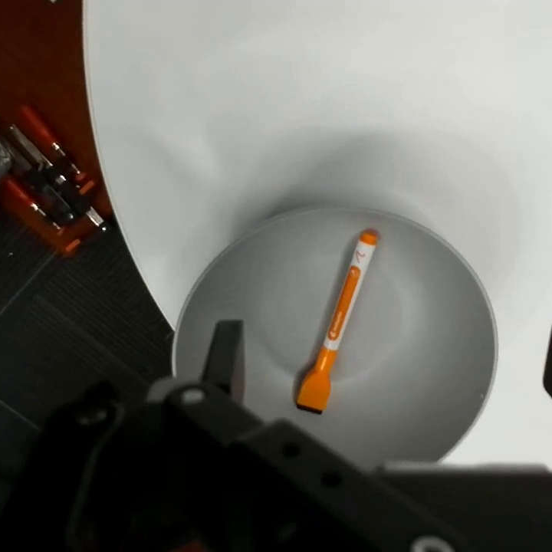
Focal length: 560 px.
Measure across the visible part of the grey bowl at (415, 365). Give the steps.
Physical span ~ 16.3 cm
Edges: (214, 260), (488, 394)
Span in the image = sqrt((488 - 214)**2 + (394 - 260)**2) = 305 px
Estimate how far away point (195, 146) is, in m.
0.322
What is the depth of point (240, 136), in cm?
32.2
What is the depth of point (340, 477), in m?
0.085
